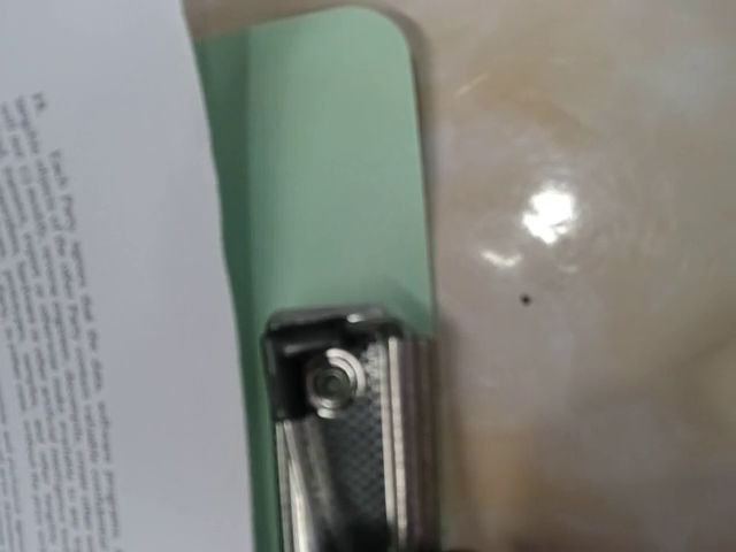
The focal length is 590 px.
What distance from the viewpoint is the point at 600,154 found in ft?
0.312

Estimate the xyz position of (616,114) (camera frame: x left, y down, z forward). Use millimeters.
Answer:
(-44, -28, 95)

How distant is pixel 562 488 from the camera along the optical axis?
0.091 meters

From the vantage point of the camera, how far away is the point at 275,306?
112 mm

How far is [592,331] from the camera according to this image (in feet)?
0.304

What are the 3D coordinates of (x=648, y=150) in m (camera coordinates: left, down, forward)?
(-0.048, -0.021, 0.092)

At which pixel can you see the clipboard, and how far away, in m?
(322, 173), 0.112 m

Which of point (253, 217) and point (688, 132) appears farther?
point (253, 217)

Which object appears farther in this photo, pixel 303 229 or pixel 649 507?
pixel 303 229

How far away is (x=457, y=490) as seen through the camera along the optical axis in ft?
0.320

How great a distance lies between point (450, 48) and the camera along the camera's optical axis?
0.107 m

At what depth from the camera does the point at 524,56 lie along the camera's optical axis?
0.334 ft

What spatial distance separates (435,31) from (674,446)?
8.6 cm

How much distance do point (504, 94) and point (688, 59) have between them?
0.034m

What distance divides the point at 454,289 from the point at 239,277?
4.3 cm

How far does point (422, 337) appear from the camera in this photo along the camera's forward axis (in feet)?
0.307

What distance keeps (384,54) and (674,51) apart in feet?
0.178

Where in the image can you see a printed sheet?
(104, 288)
